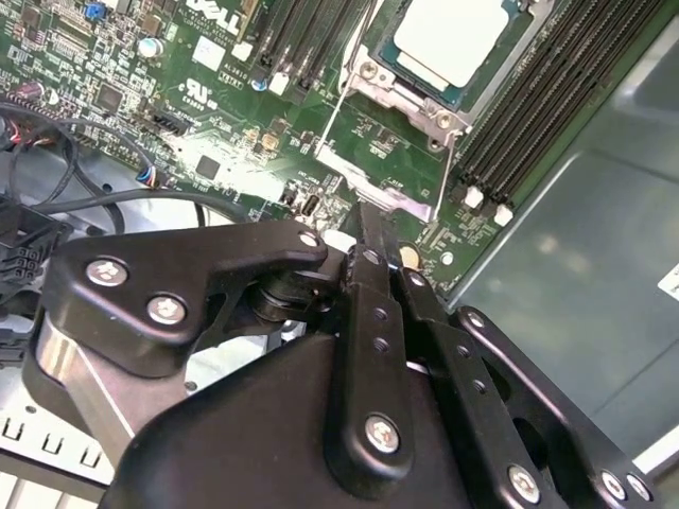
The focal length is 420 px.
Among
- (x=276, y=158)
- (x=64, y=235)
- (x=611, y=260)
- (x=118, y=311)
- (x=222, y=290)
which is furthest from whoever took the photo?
(x=276, y=158)

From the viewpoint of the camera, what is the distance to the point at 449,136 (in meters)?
0.224

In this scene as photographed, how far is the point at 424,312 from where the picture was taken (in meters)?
0.113

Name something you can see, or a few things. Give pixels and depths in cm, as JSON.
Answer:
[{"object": "cpu", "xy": [451, 36], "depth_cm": 19.8}]

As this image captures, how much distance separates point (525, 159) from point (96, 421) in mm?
230

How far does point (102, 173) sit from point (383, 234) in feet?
0.607

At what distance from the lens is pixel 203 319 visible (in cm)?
7.3

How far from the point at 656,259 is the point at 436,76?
125 millimetres

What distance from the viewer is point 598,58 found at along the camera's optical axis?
21.0cm

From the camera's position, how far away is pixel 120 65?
209 millimetres

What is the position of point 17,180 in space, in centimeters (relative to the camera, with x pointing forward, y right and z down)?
(24.3, -18.8, -4.2)

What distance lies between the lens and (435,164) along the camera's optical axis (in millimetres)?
232

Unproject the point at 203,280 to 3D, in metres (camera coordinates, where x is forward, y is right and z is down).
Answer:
(0.080, -0.026, 0.005)

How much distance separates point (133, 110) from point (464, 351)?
20.7 centimetres

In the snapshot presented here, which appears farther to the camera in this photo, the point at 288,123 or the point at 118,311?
the point at 288,123

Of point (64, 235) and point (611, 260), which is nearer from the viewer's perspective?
point (611, 260)

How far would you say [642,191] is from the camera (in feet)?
0.567

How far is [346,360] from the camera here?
7.5cm
